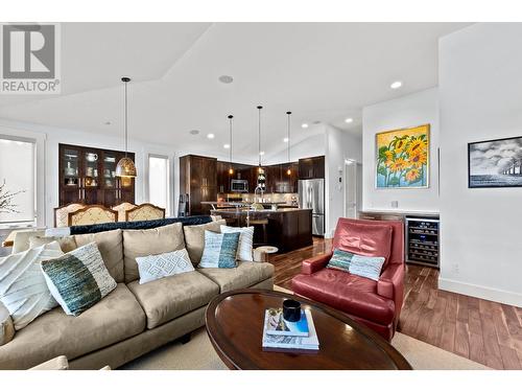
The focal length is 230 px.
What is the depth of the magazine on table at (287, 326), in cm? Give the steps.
Edge pixels: (264, 323), (308, 324)
Real size ~ 25.1 cm
Apparent size = sqrt((308 - 264)**2 + (324 - 323)**2) = 44 px
Depth = focal length * real size / apparent size = 230 * 25.1 / 44 = 131.2 cm
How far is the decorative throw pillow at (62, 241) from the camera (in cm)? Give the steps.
Edge pixels: (29, 245), (75, 244)
Real size ~ 37.8 cm
Apparent size = sqrt((75 - 29)**2 + (245 - 244)**2) = 46 px
Depth = focal length * real size / apparent size = 230 * 37.8 / 46 = 189.0 cm
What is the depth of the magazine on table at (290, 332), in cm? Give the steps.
Edge pixels: (261, 339), (318, 339)
Real size ~ 29.6 cm
Apparent size = 318 - 261 = 57 px
Depth = focal length * real size / apparent size = 230 * 29.6 / 57 = 119.4 cm
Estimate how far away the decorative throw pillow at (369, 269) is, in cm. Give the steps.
Edge pixels: (350, 260), (381, 270)
Real size ~ 32.1 cm
Apparent size = sqrt((381 - 350)**2 + (270 - 260)**2) = 33 px
Depth = focal length * real size / apparent size = 230 * 32.1 / 33 = 223.7 cm
